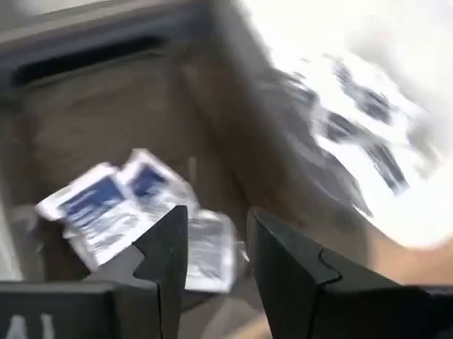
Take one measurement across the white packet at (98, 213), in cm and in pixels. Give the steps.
Actual span ≈ 4.3 cm
Edges: (66, 236), (130, 191)
Span in pixels = sqrt((130 - 66)^2 + (236 - 191)^2) = 78 px
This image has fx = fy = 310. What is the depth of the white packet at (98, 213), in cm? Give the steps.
Distance from the camera = focal length * actual span / span in pixels = 310 * 4.3 / 78 = 17.1 cm
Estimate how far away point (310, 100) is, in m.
0.210
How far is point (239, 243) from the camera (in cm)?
19.9
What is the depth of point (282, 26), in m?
0.253
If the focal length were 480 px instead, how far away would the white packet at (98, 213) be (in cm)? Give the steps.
Distance from the camera = focal length * actual span / span in pixels = 480 * 4.3 / 78 = 26.5 cm
